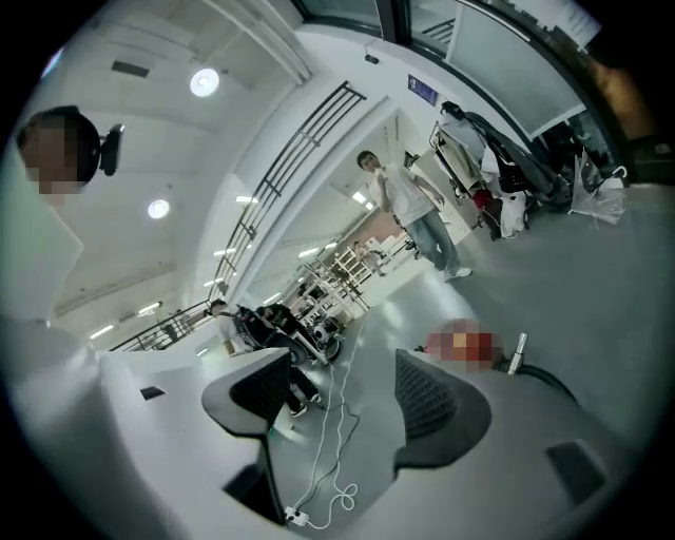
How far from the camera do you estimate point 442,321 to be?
52.91 inches

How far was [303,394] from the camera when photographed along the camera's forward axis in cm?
168.1

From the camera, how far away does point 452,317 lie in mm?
1257
